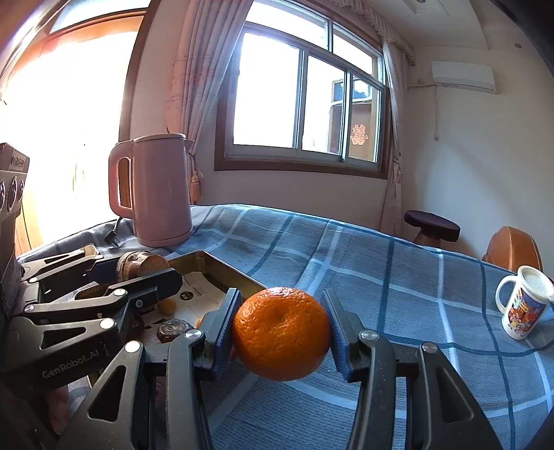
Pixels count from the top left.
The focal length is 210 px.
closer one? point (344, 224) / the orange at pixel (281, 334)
The orange at pixel (281, 334) is closer to the camera.

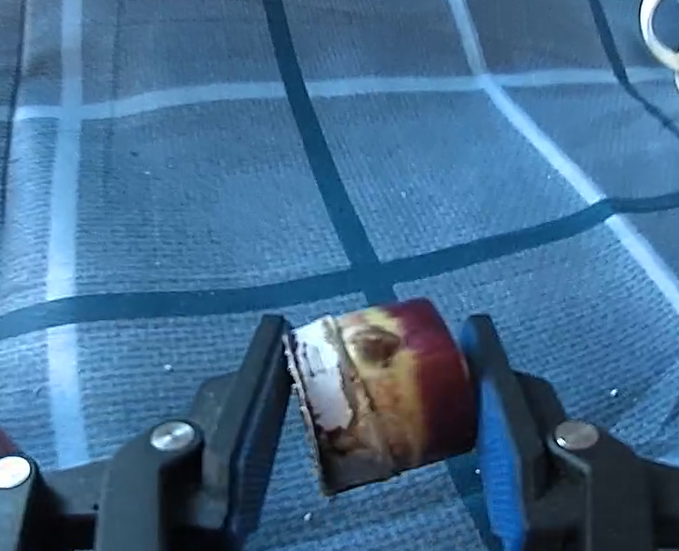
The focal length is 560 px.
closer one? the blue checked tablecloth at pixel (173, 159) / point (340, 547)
Point (340, 547) is closer to the camera.

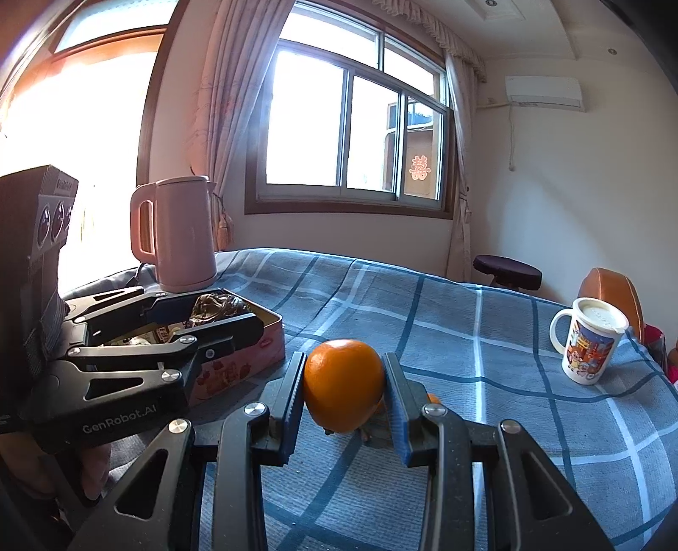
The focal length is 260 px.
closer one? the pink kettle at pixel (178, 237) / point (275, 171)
The pink kettle at pixel (178, 237) is closer to the camera.

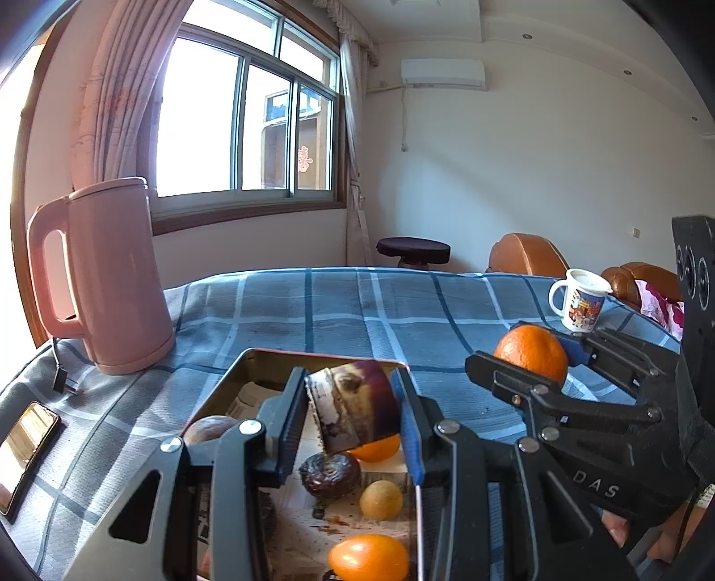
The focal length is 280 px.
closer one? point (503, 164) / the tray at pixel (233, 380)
The tray at pixel (233, 380) is closer to the camera.

